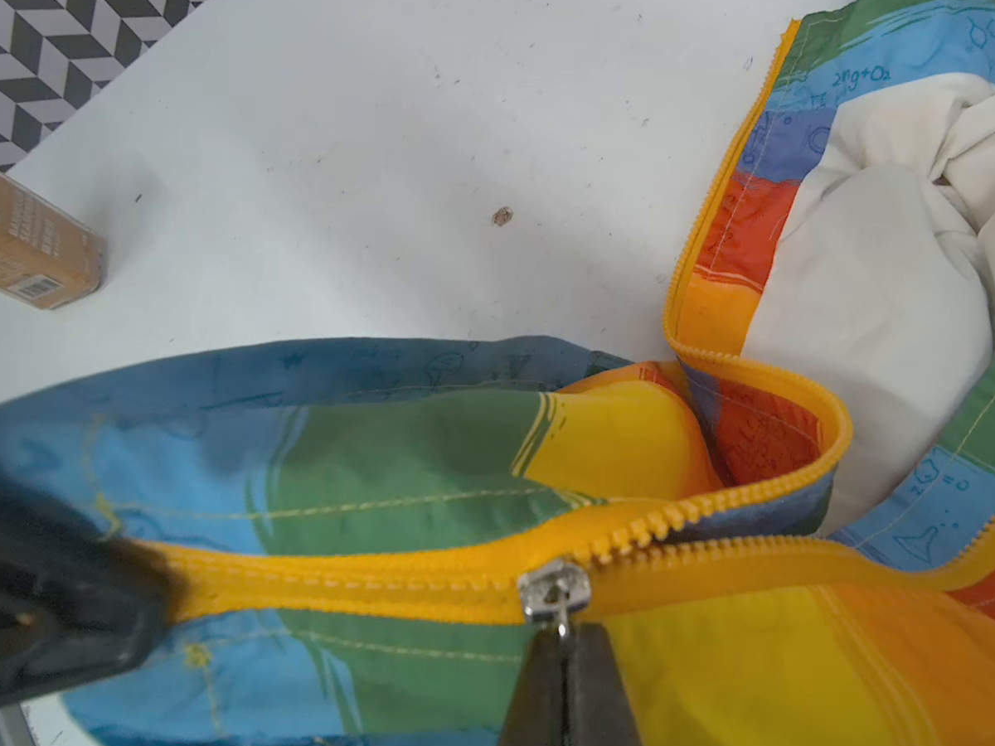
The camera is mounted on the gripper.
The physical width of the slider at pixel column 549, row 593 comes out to 1.0cm.
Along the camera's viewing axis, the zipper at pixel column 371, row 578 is 9.7cm out.
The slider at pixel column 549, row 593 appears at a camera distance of 8.7cm.
